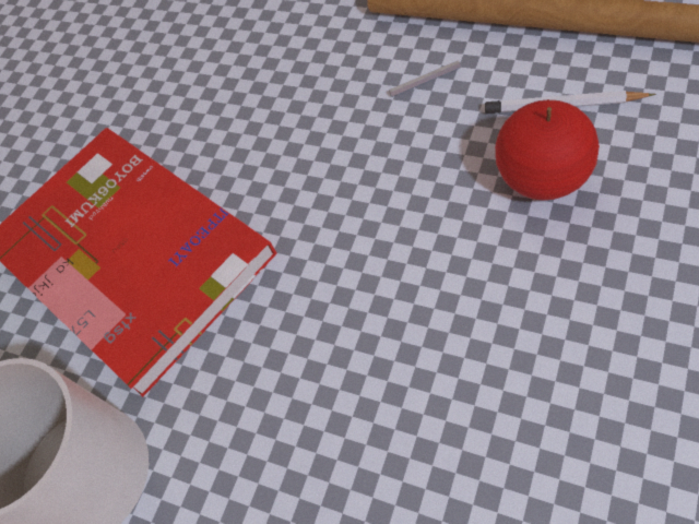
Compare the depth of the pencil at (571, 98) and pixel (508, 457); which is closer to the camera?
It's pixel (508, 457).
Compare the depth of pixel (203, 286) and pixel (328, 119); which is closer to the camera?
It's pixel (203, 286).
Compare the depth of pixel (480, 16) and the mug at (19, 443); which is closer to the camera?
It's the mug at (19, 443).
